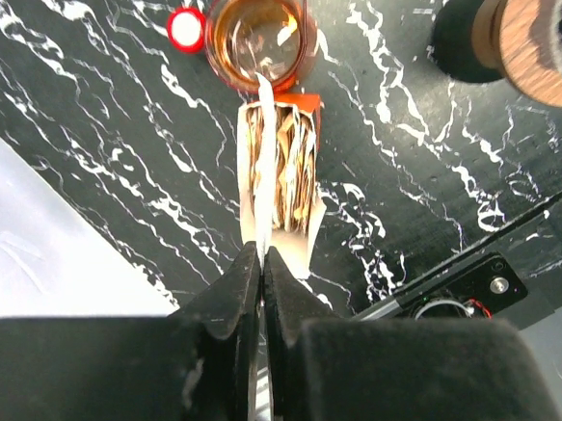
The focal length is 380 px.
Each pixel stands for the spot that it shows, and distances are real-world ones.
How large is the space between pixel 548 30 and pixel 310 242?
204 millimetres

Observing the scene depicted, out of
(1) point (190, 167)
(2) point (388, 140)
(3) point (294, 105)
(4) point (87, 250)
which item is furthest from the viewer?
(4) point (87, 250)

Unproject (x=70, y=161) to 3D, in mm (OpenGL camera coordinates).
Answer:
(-248, 58, -434)

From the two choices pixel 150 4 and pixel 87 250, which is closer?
pixel 150 4

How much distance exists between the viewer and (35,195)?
1.469ft

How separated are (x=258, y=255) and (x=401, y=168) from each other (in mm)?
318

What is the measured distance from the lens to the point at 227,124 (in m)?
0.405

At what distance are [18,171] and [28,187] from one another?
0.022 metres

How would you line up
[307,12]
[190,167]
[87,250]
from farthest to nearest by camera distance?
[87,250] > [190,167] > [307,12]

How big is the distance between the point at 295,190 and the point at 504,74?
157mm

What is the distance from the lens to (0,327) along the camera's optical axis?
0.032 metres

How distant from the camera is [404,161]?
406 mm

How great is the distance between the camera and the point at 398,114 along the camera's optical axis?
388mm

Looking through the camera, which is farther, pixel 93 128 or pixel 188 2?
pixel 93 128

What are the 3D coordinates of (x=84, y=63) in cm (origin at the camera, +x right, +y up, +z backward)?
(-21.1, 15.8, -39.1)

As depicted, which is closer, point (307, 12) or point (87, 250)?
point (307, 12)

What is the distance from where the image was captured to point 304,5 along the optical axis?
1.162ft

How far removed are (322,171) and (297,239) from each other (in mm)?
131

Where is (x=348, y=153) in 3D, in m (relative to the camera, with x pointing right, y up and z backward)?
(0.072, 0.061, -0.407)

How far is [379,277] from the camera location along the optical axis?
1.510 ft

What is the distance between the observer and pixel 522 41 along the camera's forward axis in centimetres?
22.9

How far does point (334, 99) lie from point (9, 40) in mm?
353

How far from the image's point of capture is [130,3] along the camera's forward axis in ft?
1.204
